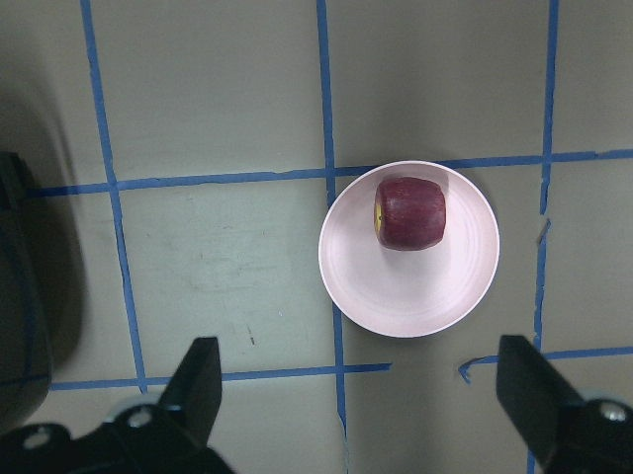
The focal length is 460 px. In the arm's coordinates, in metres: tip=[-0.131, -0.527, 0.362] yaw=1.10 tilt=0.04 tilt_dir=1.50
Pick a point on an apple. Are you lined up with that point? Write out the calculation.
Apple: at (409, 204)
Where the gripper would land: (330, 212)
Offset right in the picture ~ 0.075 m
Offset up in the picture ~ 0.012 m
Picture right, in the arm's axes = (cos(yaw), sin(yaw)) = (cos(1.10), sin(1.10)) = (0.454, 0.891)
Picture up, in the arm's axes = (-sin(yaw), cos(yaw)) = (-0.891, 0.454)
Move = offset right * picture right + offset up * picture up = 0.075 * (0.454, 0.891) + 0.012 * (-0.891, 0.454) = (0.023, 0.072) m
Goal = tip + move = (-0.131, -0.527) + (0.023, 0.072) = (-0.108, -0.455) m
Length of the move = sqrt(0.023**2 + 0.072**2) = 0.076 m
Lined up (within 0.02 m)? 0.076 >= 0.02, so no
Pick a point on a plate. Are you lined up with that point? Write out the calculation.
Plate: at (399, 293)
Where the gripper would land: (330, 212)
Offset right in the picture ~ 0.079 m
Offset up in the picture ~ -0.100 m
Picture right, in the arm's axes = (cos(yaw), sin(yaw)) = (cos(1.10), sin(1.10)) = (0.454, 0.891)
Picture up, in the arm's axes = (-sin(yaw), cos(yaw)) = (-0.891, 0.454)
Move = offset right * picture right + offset up * picture up = 0.079 * (0.454, 0.891) + (-0.100) * (-0.891, 0.454) = (0.125, 0.025) m
Goal = tip + move = (-0.131, -0.527) + (0.125, 0.025) = (-0.006, -0.502) m
Length of the move = sqrt(0.125**2 + 0.025**2) = 0.127 m
Lined up (within 0.02 m)? 0.127 >= 0.02, so no
